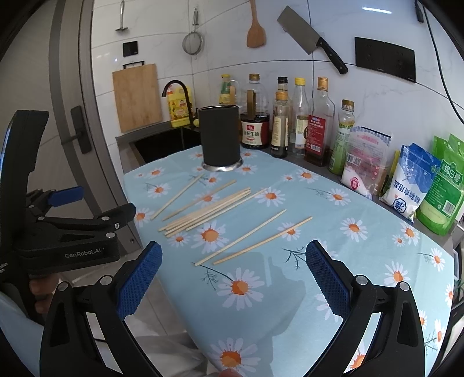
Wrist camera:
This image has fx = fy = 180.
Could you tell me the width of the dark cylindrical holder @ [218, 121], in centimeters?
Around 9.7 cm, I'd say.

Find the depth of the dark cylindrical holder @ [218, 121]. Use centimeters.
Close to 40.5 cm.

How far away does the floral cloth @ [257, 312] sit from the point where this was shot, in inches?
Maybe 7.0 in.

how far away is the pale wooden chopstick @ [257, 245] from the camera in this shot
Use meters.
It's 0.266 m away.

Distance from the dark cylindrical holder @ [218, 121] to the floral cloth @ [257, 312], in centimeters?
Somewhere around 39.3 cm.

